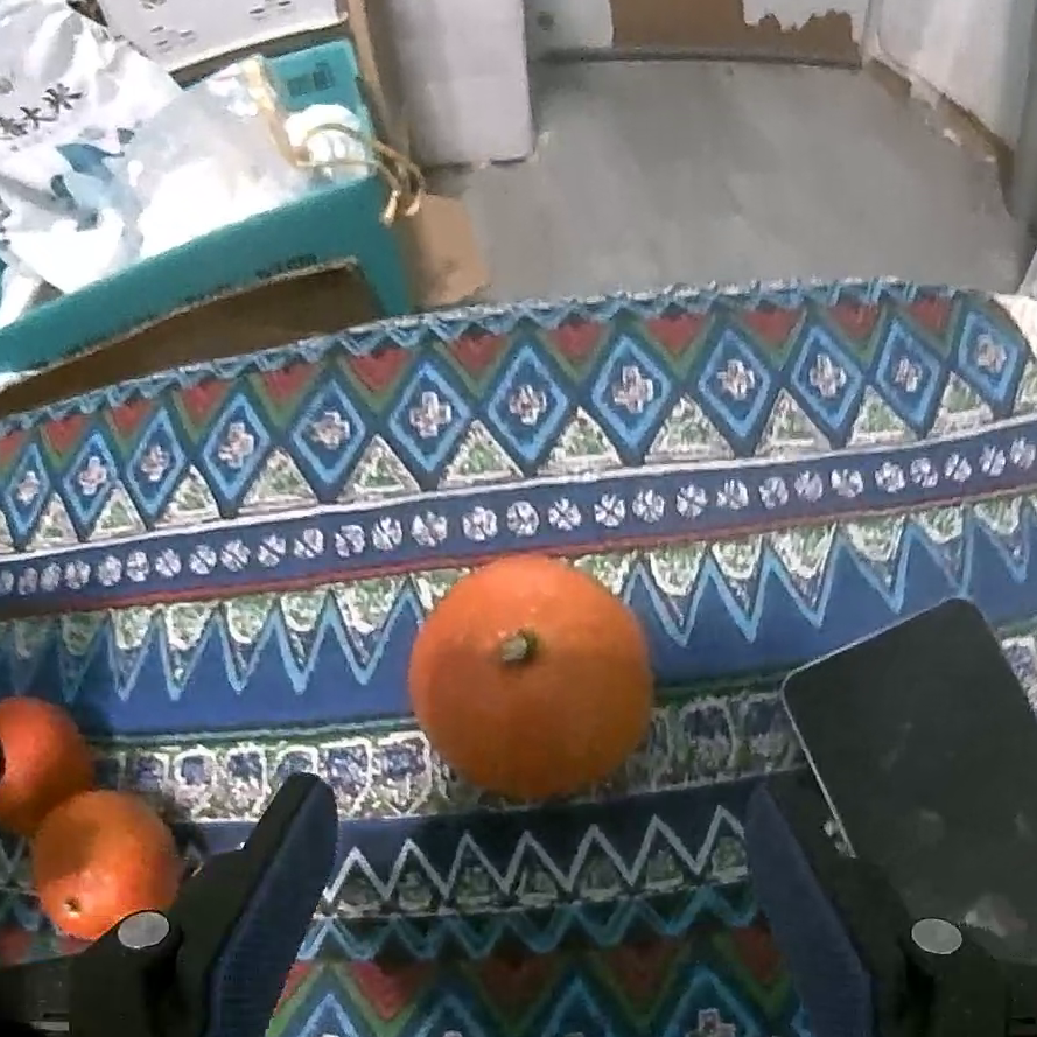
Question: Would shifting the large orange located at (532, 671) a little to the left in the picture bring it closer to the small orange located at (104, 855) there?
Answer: yes

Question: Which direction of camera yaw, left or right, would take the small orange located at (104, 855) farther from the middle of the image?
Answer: right

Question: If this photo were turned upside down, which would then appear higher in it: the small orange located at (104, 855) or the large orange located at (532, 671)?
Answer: the small orange

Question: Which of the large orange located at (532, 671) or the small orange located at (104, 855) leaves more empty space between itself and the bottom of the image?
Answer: the large orange

